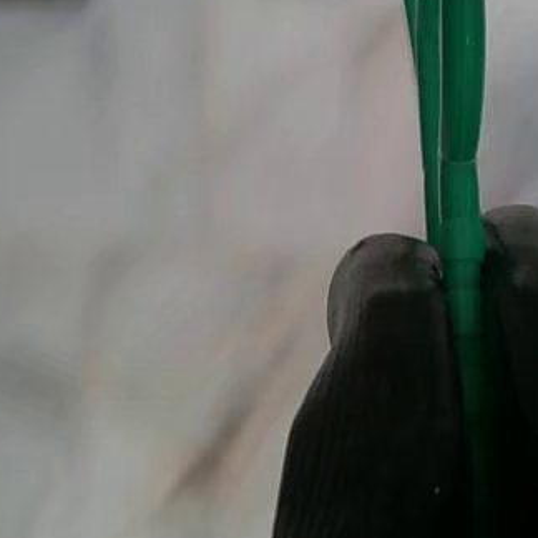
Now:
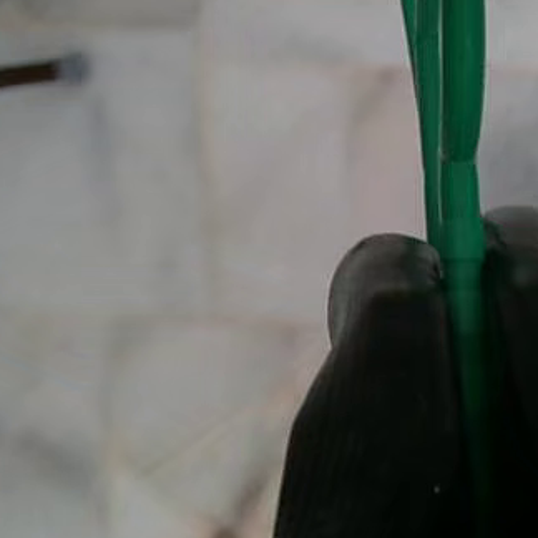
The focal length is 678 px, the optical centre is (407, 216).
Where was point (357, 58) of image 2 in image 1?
out of view
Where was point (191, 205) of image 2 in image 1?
[188, 132]
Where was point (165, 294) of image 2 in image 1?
[158, 219]
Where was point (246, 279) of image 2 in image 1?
[238, 208]
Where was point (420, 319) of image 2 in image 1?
on the gripper
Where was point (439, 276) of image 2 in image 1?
on the gripper
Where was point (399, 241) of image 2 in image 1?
on the gripper
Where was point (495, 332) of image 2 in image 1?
on the gripper
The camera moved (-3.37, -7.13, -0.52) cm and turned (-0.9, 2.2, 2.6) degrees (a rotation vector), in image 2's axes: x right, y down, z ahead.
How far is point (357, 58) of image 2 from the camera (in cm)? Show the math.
In image 1: out of view, so can't triangulate
Depth ≈ 65.0 cm
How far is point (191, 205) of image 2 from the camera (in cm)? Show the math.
In image 1: (188, 132)
Lens distortion: small
With the camera's turn undone = (188, 132) rotated by (0.9, -2.2, -2.6) degrees = (155, 131)
Shift in y = 131 - 205 = -74 px
Pixels from centre = 131 - 216 = -85 px
Depth = (focal length · move down - pixels from centre · move ahead) / shift = (678 · (-7.13) - (-85) · (-0.52)) / (-74) = (-4834.14 - 44.2) / (-74) = -4878.34 / (-74) = 65.9 cm
